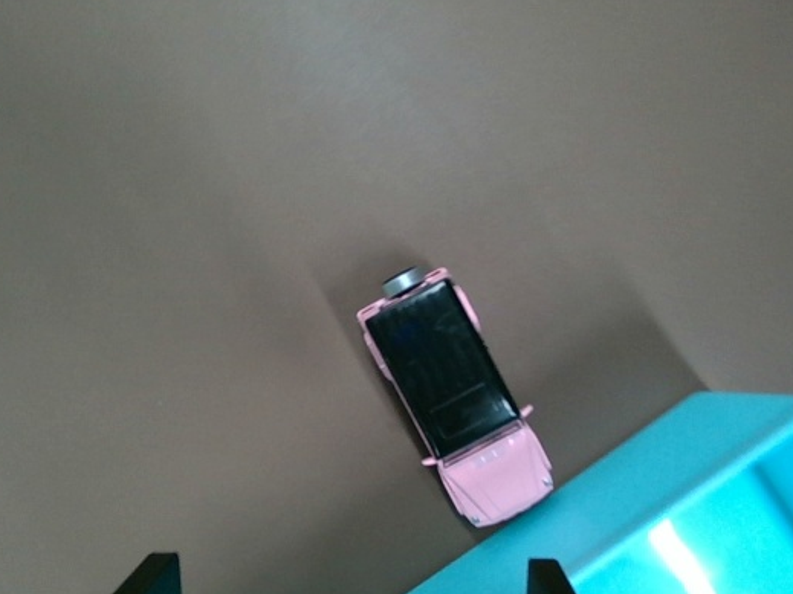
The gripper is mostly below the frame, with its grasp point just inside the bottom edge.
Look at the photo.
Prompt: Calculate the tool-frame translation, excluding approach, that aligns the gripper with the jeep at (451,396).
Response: right: 3.5 centimetres, then up: 3.0 centimetres

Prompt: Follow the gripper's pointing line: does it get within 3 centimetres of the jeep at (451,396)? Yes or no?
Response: no

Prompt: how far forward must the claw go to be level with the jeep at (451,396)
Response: about 10.3 centimetres

